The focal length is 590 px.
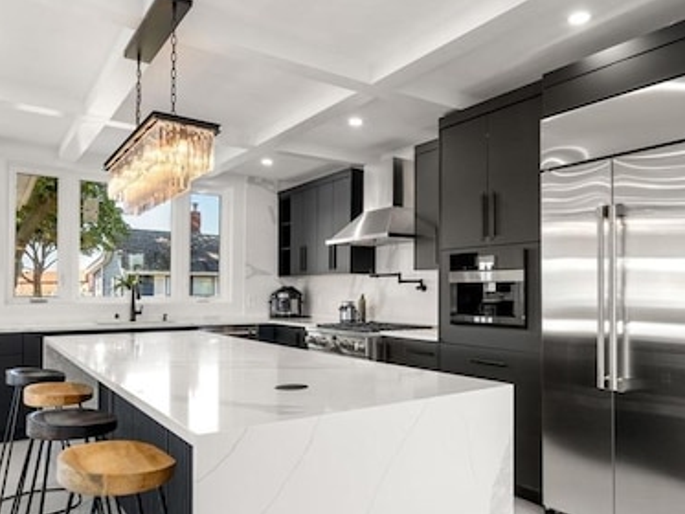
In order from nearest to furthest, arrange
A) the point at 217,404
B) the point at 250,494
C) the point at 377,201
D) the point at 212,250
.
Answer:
the point at 250,494
the point at 217,404
the point at 377,201
the point at 212,250

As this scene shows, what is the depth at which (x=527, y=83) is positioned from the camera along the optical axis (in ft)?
11.9

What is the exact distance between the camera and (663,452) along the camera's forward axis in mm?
2392

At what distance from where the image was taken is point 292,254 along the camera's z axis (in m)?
6.59

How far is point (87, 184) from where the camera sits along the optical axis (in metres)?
6.07

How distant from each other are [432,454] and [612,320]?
1.42 meters

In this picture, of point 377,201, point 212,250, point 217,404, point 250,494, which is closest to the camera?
point 250,494

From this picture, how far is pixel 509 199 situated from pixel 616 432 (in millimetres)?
1478

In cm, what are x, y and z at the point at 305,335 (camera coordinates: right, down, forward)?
(-33, 73, 549)

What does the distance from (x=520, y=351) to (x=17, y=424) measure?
12.7ft

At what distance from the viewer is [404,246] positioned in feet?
17.1

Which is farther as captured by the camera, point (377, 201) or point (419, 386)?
point (377, 201)

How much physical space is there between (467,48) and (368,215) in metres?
2.20

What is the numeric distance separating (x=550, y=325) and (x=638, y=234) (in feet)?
2.20

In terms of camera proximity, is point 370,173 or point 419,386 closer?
point 419,386

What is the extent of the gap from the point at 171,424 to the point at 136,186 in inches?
87.6

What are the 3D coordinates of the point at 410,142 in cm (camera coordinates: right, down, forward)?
(60, -98, 509)

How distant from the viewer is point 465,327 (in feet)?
12.3

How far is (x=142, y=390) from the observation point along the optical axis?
6.18ft

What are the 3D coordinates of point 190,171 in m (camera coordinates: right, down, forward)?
(-0.76, -0.43, 3.08)

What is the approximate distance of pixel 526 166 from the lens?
132 inches

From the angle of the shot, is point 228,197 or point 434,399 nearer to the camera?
point 434,399

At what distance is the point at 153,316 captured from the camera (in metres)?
6.19
